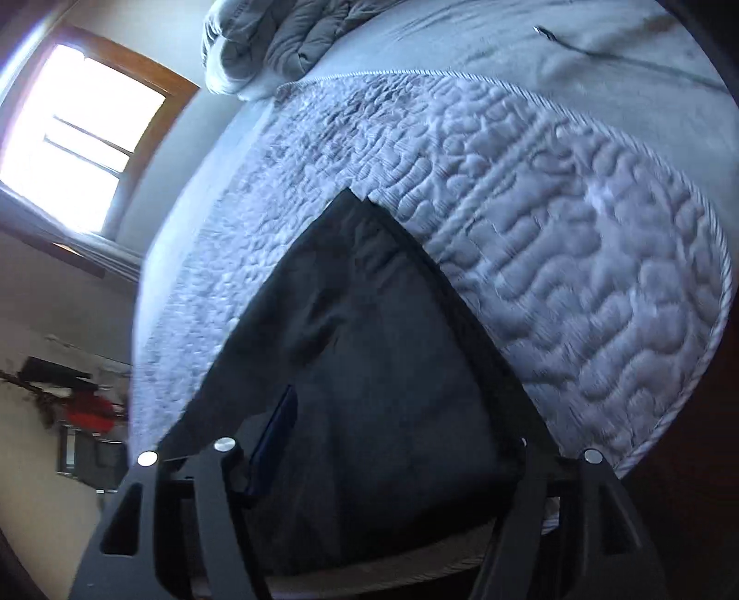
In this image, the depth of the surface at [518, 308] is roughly thirteen centimetres.
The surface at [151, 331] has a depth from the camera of seventy-eight centimetres.
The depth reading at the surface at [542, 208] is thirteen centimetres.
